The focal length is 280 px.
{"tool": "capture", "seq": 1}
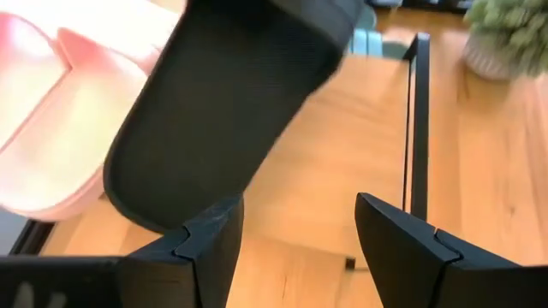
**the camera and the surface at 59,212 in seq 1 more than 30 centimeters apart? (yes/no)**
no

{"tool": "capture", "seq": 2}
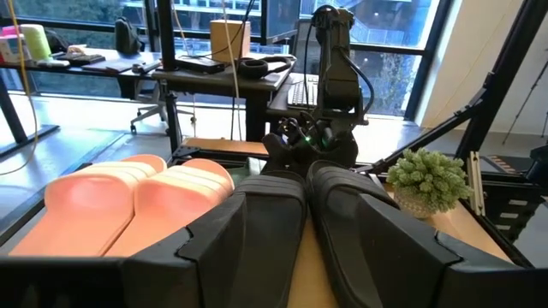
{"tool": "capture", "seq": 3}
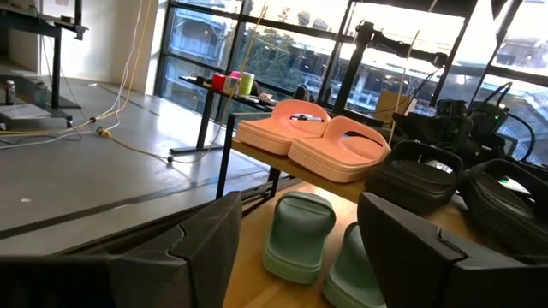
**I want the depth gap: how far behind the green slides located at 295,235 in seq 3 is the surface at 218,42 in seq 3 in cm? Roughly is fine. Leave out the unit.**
412

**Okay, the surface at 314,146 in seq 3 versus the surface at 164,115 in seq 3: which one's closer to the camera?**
surface at 314,146 in seq 3

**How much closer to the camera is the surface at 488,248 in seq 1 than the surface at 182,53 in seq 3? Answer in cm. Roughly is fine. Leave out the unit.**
453

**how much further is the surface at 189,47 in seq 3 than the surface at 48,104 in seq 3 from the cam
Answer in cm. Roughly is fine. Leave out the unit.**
184

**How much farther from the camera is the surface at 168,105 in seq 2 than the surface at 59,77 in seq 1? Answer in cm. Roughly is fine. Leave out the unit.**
187

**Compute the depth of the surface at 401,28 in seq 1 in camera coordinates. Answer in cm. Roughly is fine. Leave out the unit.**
48

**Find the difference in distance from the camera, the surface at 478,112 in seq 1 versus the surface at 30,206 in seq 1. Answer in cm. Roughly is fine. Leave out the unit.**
22

